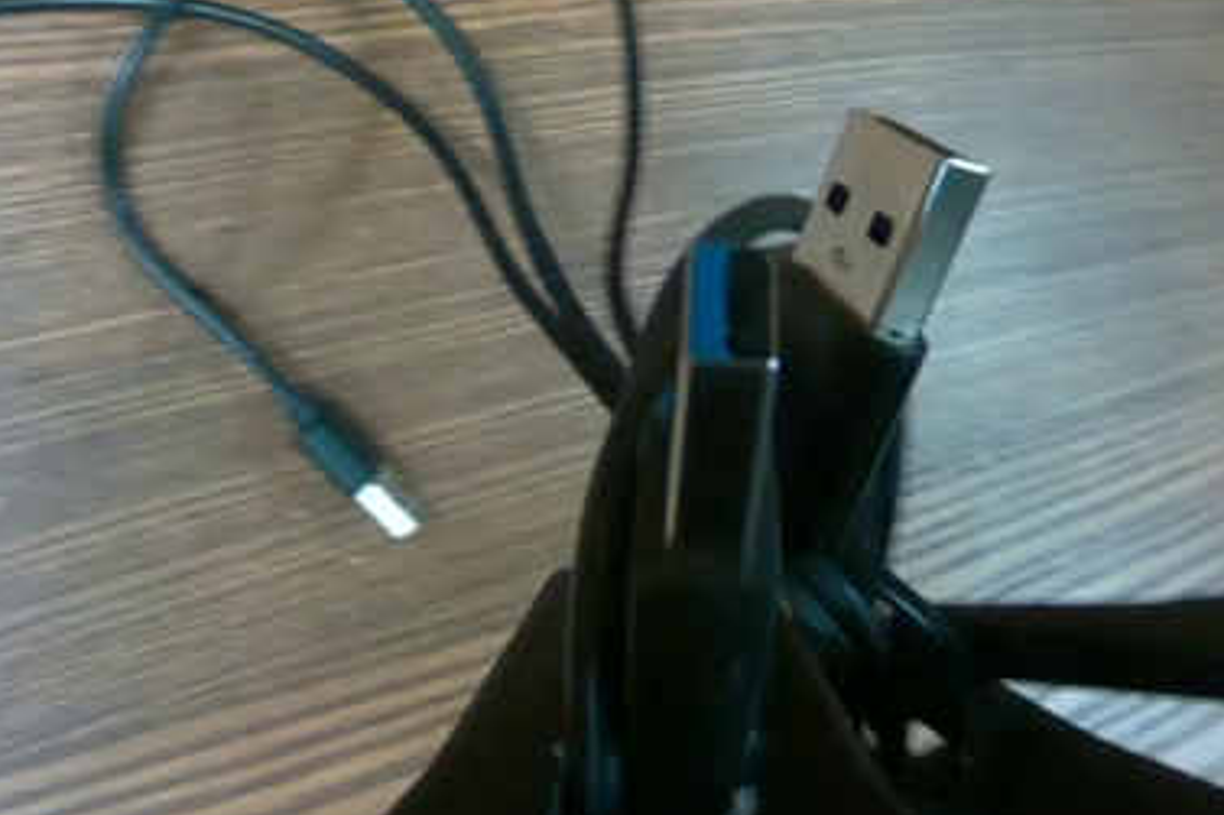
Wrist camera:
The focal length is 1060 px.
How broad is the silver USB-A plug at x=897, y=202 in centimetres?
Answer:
1.9
